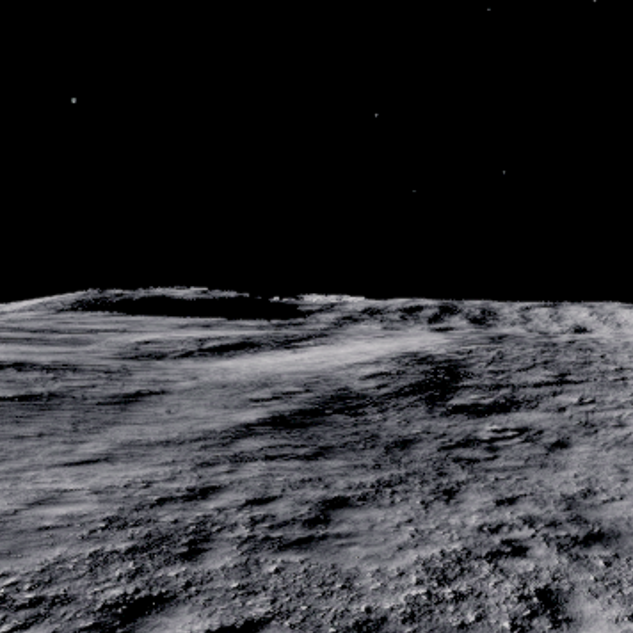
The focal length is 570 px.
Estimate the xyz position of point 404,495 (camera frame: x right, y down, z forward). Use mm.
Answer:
(1589, 3178, 9777)

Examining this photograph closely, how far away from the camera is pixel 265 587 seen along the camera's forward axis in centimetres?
610

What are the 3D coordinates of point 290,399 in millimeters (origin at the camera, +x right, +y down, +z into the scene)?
(-716, 2873, 19553)

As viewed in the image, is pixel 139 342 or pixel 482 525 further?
pixel 139 342

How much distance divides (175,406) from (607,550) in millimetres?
13786

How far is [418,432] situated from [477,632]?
32.6ft

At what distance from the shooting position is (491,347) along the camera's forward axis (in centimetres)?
3436

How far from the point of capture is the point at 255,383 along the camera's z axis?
2241 cm

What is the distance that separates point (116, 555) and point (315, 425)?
29.8 ft

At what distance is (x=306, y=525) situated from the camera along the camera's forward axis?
8134 mm

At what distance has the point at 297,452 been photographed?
12974 millimetres

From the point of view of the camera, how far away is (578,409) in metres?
18.1

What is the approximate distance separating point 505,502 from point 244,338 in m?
37.7

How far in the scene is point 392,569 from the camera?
21.6ft

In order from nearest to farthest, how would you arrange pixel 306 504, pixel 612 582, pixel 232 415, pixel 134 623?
1. pixel 134 623
2. pixel 612 582
3. pixel 306 504
4. pixel 232 415

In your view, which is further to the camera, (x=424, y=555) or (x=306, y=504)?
(x=306, y=504)

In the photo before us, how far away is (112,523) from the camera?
8033mm

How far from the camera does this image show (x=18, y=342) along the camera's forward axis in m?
42.3

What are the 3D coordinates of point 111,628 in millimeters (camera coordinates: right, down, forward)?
(-1730, 2744, 5269)

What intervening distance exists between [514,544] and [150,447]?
27.4ft

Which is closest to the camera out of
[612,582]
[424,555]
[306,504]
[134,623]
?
[134,623]

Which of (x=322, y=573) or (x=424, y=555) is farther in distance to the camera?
(x=424, y=555)

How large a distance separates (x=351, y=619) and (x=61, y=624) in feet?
8.28
